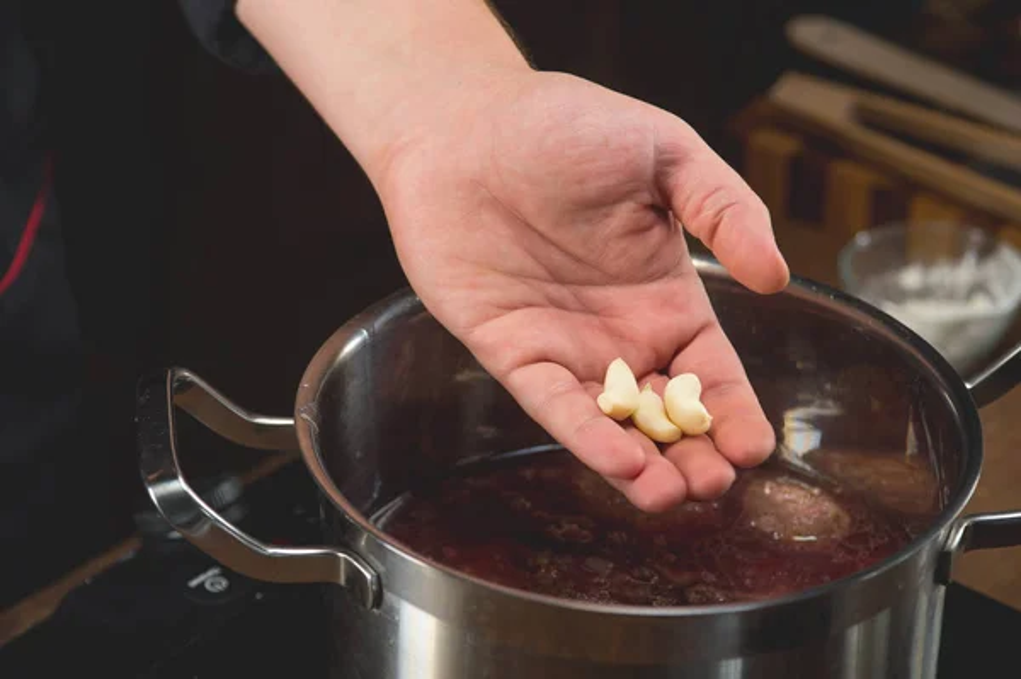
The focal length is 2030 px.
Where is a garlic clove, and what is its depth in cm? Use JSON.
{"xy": [654, 417], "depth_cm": 75.3}
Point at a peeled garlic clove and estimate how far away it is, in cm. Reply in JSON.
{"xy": [618, 392], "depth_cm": 76.3}
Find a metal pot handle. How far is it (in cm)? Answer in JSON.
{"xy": [203, 514], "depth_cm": 67.0}
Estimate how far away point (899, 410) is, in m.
0.783
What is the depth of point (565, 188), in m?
0.789
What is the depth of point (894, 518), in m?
0.803
